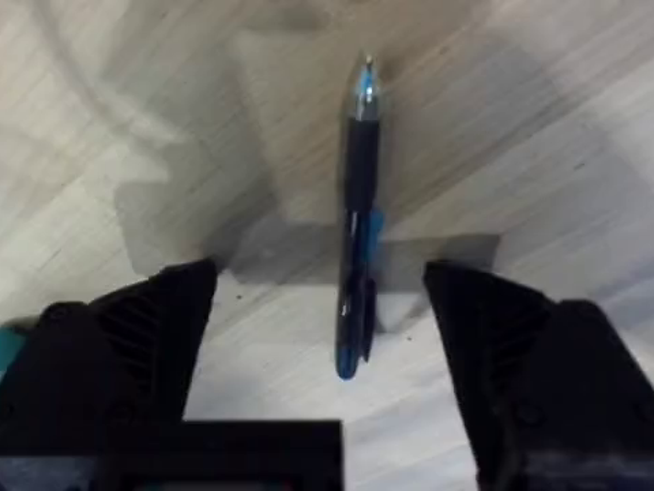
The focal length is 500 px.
Input: How far does the surface at (570, 248) lie from the point of view of this shot (inches)? Roughly is fine.
Output: 8
Input: Determine the distance from the surface at (386, 224) to the surface at (254, 177). (in inches) Roughly is fine.
Output: 2
Input: Let me check the distance from the surface at (109, 231) to the surface at (205, 33). (in inches) Roughly is fine.
Output: 3
Input: Distance of the surface at (87, 299) from the lens (inches)? Roughly is fine.
Output: 9
Input: Please tell me whether the surface at (220, 222) or the surface at (205, 33) is farther from the camera.
Output: surface at (220, 222)
Input: Along the viewing direction, how far away is the surface at (109, 231) (inches)? Roughly is fine.
Output: 8
Input: What's the depth of the surface at (254, 177) in this frame (inches)? Roughly is fine.
Output: 7
